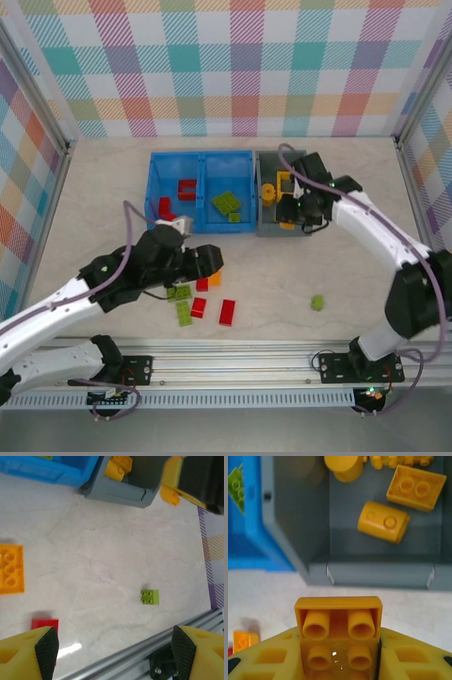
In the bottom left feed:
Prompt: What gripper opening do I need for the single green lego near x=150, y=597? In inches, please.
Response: 1.5

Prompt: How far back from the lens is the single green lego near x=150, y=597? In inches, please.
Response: 15.9

